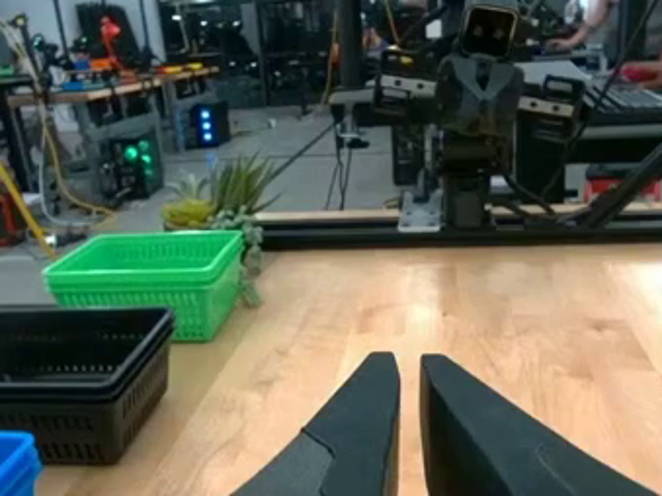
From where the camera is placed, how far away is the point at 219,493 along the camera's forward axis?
36.3 centimetres

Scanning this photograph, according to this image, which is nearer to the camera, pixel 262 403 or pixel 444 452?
pixel 444 452

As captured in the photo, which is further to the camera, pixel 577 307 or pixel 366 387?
pixel 577 307

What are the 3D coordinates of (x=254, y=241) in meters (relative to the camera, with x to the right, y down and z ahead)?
(-0.083, -0.007, 0.704)

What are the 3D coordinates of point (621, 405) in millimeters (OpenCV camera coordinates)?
(193, 104, 408)

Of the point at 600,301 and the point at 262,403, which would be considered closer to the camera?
the point at 262,403

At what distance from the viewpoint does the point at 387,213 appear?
83.5 centimetres

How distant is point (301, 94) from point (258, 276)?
14.027ft

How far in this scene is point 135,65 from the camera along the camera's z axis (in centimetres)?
457.5

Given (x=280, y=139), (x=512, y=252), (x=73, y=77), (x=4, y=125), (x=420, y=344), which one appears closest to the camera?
(x=420, y=344)

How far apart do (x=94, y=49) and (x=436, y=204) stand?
13.910 feet

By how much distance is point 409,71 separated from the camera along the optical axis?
1.881 ft

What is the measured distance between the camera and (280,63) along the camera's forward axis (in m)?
4.772

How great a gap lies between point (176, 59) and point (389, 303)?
15.267ft

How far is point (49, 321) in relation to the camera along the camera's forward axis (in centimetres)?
47.9

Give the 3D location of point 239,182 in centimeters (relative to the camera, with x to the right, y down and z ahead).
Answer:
(-10.3, -7.3, 72.6)

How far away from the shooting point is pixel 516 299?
0.587 m

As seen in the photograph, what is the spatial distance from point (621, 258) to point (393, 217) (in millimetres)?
279

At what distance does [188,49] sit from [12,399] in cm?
478.7

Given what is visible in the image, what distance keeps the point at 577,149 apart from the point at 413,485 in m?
0.853

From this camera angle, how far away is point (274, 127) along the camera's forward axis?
493.0 centimetres

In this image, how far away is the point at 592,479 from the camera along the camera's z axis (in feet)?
0.199

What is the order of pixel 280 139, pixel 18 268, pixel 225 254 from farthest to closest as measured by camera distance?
pixel 280 139, pixel 18 268, pixel 225 254
